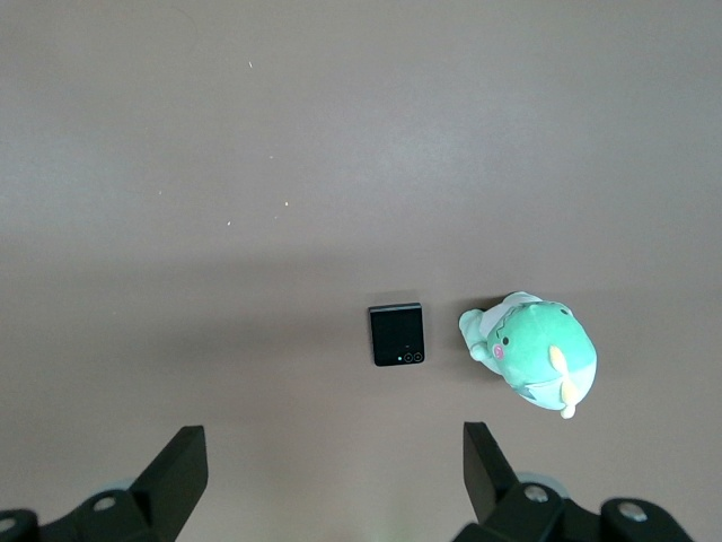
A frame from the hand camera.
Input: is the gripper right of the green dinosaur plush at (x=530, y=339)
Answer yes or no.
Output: No
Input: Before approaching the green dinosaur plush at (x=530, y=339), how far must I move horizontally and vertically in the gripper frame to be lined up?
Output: 0.179 meters right / 0.037 meters down
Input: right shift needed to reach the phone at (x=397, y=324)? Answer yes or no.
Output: Yes
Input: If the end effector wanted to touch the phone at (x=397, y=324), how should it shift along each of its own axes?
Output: 0.061 meters right / 0.061 meters down / 0.427 meters forward
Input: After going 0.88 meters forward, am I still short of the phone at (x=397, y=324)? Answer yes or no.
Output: No
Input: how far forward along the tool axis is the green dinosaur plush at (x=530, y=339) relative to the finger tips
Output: Roughly 0.264 meters
